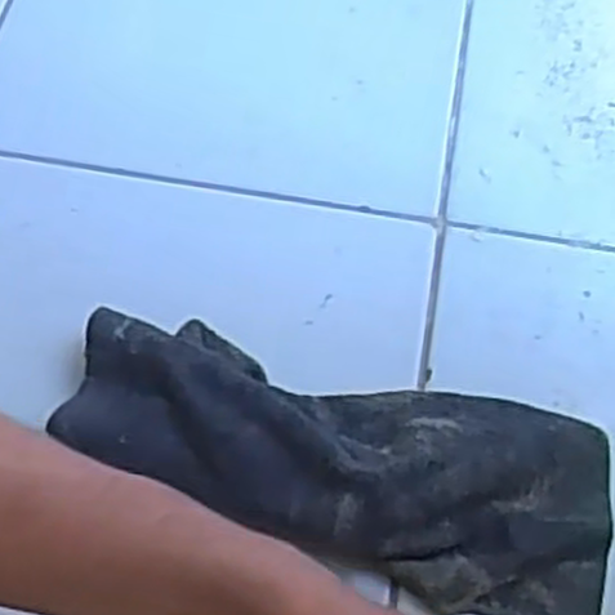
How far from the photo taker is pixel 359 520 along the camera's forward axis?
1.553ft

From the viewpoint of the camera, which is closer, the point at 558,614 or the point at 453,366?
the point at 558,614

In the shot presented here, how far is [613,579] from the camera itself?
495mm

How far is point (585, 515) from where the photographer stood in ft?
1.676

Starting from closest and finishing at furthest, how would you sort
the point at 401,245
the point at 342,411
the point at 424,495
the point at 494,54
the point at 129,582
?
the point at 129,582, the point at 424,495, the point at 342,411, the point at 401,245, the point at 494,54

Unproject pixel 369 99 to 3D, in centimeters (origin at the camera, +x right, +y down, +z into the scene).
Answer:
(3.8, -12.9, 62.9)

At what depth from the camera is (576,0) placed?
26.42 inches

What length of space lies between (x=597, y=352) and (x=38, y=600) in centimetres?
32.9

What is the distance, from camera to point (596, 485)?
1.690 feet

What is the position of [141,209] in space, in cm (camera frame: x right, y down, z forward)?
(-9.6, -5.7, 59.1)

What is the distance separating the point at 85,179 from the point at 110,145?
0.094 feet

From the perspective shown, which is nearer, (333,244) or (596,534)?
(596,534)

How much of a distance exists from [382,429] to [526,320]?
0.107 meters

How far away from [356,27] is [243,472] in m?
0.320

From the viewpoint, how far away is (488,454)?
1.608 feet

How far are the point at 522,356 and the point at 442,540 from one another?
0.375ft

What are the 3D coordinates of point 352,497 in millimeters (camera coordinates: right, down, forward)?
(21, 86, 474)

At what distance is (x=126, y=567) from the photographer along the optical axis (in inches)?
13.30

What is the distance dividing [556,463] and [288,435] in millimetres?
137

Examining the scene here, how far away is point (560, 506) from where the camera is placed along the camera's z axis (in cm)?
50.9

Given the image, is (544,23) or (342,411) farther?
(544,23)

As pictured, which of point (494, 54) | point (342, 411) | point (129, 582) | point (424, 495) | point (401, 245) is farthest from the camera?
point (494, 54)

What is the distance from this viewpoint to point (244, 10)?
26.69 inches
